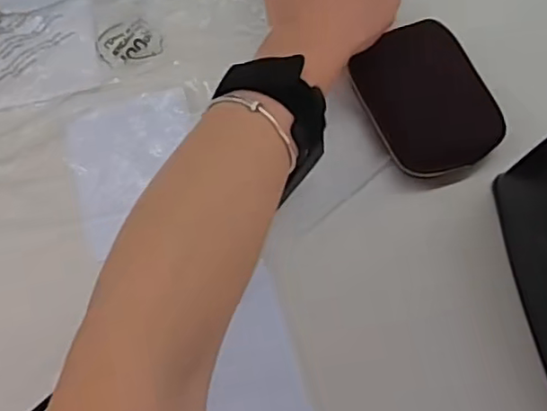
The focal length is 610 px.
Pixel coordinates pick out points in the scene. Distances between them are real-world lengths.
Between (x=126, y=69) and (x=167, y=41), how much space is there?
38 mm

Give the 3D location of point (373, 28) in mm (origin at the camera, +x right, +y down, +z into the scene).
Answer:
(65, -114, 381)

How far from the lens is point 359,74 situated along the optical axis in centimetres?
42.9

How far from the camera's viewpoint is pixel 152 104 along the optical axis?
449 millimetres

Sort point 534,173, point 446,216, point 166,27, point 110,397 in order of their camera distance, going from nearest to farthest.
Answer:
point 110,397
point 534,173
point 446,216
point 166,27

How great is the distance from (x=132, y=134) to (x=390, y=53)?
19.4cm

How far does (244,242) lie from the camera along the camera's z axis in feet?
0.957

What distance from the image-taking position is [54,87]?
0.448 meters

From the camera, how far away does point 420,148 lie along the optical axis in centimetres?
41.6

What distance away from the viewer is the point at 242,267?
29.4cm

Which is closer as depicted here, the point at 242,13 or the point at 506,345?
the point at 506,345

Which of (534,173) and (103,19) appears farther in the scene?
(103,19)

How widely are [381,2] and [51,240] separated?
0.274 meters

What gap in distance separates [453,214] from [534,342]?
0.096 m

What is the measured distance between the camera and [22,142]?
432mm

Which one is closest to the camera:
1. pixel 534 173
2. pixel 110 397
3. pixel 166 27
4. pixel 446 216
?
pixel 110 397

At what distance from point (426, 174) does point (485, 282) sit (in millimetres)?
83

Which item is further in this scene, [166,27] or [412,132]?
[166,27]

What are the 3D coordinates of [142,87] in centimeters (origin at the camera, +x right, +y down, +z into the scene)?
(-9.6, -8.9, 45.2)

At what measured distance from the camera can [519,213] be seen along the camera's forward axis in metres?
0.388

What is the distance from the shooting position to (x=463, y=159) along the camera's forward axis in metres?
0.414

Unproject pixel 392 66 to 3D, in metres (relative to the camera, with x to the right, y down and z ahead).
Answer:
(0.086, -0.099, 0.420)
